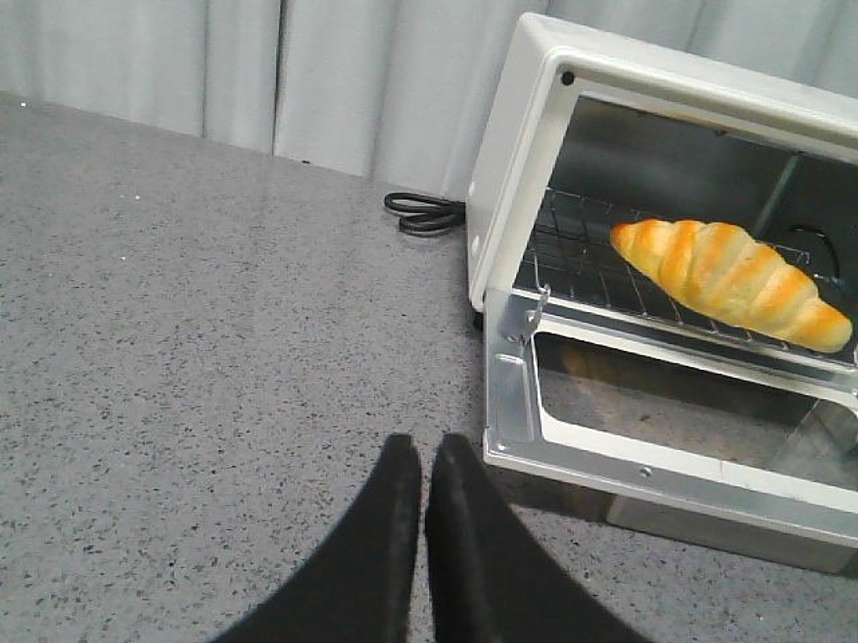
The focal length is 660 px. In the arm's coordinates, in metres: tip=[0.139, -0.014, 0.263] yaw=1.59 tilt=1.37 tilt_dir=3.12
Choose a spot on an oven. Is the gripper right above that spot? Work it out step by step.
Oven: pixel (711, 432)
Spot straight below the gripper: below the picture
Error right in the picture ≈ 0.239 m
Error up in the picture ≈ 0.243 m
Picture right, in the arm's axes = (cos(yaw), sin(yaw)) = (cos(1.59), sin(1.59)) = (-0.019, 1.000)
Picture up, in the arm's axes = (-sin(yaw), cos(yaw)) = (-1.000, -0.019)
Move = error right × picture right + error up × picture up = 0.239 × (-0.019, 1.000) + 0.243 × (-1.000, -0.019) = (-0.248, 0.234) m
Goal = tip + move = (0.139, -0.014) + (-0.248, 0.234) = (-0.109, 0.220) m
Distance to move = √((-0.248)² + 0.234²) = 0.341 m
Lined up (within 0.02 m)? 0.341 ≥ 0.02, so no
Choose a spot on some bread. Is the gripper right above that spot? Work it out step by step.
Bread: pixel (711, 267)
Spot straight below the gripper: below the picture
Error right in the picture ≈ 0.198 m
Error up in the picture ≈ 0.271 m
Picture right, in the arm's axes = (cos(yaw), sin(yaw)) = (cos(1.59), sin(1.59)) = (-0.019, 1.000)
Picture up, in the arm's axes = (-sin(yaw), cos(yaw)) = (-1.000, -0.019)
Move = error right × picture right + error up × picture up = 0.198 × (-0.019, 1.000) + 0.271 × (-1.000, -0.019) = (-0.275, 0.193) m
Goal = tip + move = (0.139, -0.014) + (-0.275, 0.193) = (-0.136, 0.179) m
Distance to move = √((-0.275)² + 0.193²) = 0.336 m
Lined up (within 0.02 m)? 0.336 ≥ 0.02, so no
